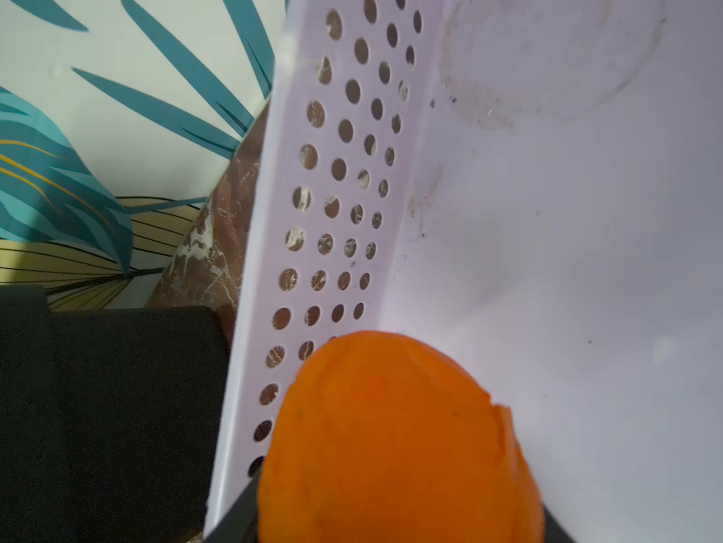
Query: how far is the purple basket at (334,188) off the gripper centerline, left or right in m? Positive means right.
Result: -0.022
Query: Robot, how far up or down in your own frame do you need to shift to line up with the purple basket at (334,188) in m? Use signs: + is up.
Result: 0.059
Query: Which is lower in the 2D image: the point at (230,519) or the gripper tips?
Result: the point at (230,519)
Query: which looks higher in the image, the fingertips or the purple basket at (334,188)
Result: the purple basket at (334,188)
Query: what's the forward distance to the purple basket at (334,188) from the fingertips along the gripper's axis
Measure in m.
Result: 0.065
